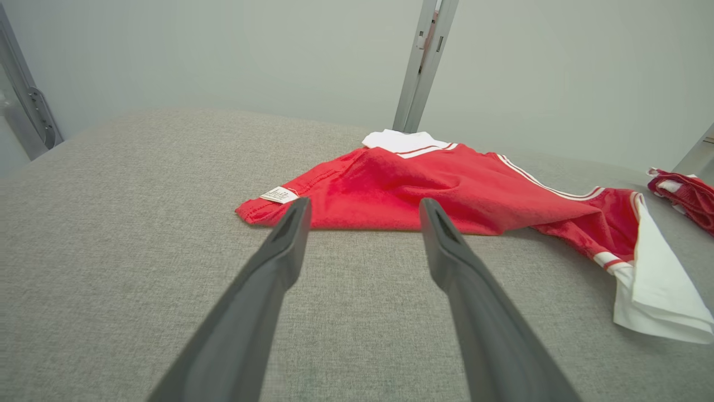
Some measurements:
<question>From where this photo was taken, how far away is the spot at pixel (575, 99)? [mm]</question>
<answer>756 millimetres</answer>
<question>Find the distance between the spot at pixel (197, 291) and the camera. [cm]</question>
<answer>18.9 centimetres</answer>
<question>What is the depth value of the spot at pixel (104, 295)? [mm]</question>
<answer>176 millimetres</answer>
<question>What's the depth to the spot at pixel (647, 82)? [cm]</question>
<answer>72.8 centimetres</answer>
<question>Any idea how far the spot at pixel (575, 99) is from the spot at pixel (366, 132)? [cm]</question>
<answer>70.6 centimetres</answer>
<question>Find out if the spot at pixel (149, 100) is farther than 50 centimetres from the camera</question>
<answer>yes</answer>
